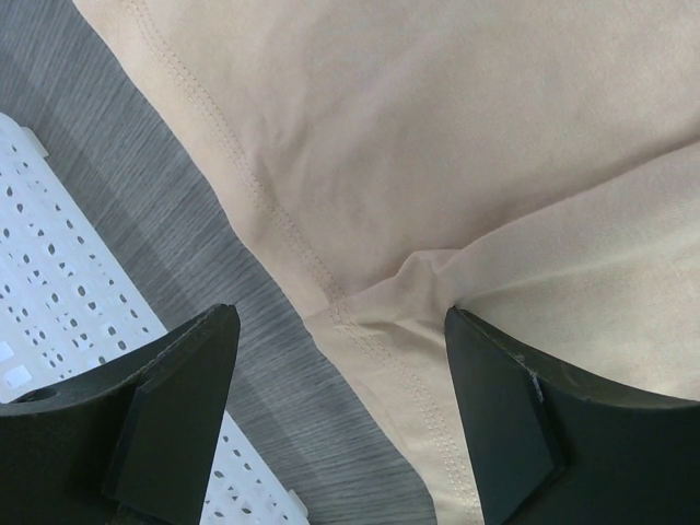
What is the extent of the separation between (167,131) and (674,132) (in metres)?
0.176

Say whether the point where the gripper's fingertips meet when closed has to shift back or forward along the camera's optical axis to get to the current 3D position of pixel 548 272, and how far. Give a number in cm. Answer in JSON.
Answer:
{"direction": "back", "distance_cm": 1.8}

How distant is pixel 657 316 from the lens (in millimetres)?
126

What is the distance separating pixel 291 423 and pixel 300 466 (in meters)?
0.029

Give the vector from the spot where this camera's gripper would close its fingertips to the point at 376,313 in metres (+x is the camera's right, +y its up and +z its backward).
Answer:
(0.013, 0.000, -0.015)

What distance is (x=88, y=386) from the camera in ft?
0.258

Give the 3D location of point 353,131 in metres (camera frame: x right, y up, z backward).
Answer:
(0.001, 0.045, -0.143)

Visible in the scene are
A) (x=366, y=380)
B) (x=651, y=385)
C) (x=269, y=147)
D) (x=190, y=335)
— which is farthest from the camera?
(x=366, y=380)

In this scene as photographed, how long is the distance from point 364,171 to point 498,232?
48 millimetres

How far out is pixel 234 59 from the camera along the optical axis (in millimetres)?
153

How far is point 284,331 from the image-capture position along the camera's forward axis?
195 millimetres

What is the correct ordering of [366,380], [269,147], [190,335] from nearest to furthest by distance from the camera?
1. [190,335]
2. [269,147]
3. [366,380]

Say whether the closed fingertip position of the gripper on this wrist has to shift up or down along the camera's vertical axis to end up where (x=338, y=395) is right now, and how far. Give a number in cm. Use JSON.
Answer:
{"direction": "down", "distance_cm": 4.1}

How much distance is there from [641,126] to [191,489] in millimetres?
147

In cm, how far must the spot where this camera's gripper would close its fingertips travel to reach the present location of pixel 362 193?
4.4

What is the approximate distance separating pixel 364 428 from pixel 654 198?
146 mm

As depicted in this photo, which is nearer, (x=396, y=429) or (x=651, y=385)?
(x=651, y=385)

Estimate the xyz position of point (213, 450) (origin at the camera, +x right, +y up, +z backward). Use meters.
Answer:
(-0.040, -0.053, -0.123)

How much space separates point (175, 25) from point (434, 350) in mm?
155

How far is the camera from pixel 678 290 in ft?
0.397

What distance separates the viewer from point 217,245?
0.630 ft

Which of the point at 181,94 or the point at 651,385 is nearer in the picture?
the point at 651,385

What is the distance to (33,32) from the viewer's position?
190mm

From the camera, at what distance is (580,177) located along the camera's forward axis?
0.120 m

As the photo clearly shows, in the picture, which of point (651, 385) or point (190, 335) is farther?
point (651, 385)

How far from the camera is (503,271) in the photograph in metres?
0.136

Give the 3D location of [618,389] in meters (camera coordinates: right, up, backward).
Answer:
(0.048, -0.023, -0.077)
